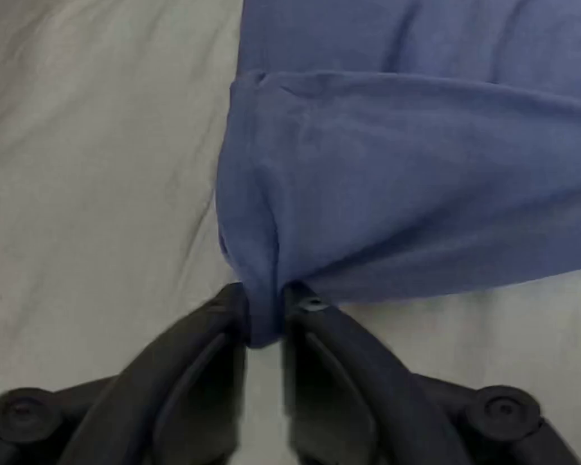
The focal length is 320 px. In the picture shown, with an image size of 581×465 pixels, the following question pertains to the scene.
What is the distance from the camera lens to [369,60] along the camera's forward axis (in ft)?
0.513

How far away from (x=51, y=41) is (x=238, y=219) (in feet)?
0.792

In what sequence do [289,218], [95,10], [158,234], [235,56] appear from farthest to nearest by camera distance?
[95,10] > [235,56] > [158,234] > [289,218]

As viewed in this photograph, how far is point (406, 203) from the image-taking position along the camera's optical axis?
12.8cm

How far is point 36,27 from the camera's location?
0.627 ft

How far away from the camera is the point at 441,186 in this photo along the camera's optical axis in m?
0.130

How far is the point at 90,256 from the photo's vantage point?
5.59 inches

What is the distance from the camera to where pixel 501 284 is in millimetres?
127

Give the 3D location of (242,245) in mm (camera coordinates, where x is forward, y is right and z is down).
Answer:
(121, -18, 5)

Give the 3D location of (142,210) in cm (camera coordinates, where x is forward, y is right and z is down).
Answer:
(14.7, -7.3, -0.9)

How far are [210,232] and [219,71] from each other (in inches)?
3.75

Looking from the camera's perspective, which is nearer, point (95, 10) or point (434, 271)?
point (434, 271)

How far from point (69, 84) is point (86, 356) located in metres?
0.177

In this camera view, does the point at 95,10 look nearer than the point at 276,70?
No

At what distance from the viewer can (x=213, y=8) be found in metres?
0.180

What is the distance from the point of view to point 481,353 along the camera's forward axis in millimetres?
130

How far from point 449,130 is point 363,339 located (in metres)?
0.110

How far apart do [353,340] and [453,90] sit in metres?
0.138

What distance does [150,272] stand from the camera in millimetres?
140

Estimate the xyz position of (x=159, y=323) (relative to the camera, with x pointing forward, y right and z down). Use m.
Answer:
(0.134, -0.057, 0.043)

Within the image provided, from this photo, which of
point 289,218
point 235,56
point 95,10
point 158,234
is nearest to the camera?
point 289,218

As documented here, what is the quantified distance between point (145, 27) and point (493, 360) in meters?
0.292
